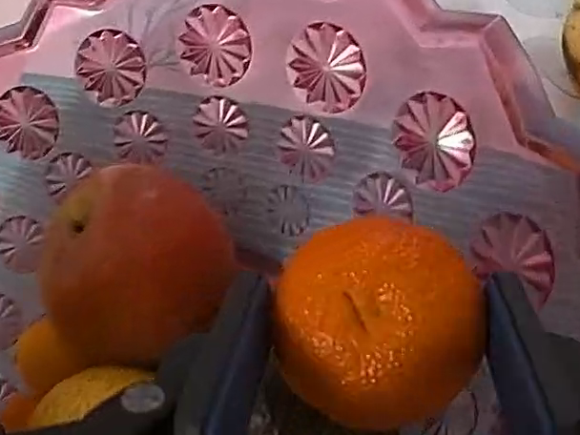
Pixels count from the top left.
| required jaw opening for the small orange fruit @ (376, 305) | 41 mm |
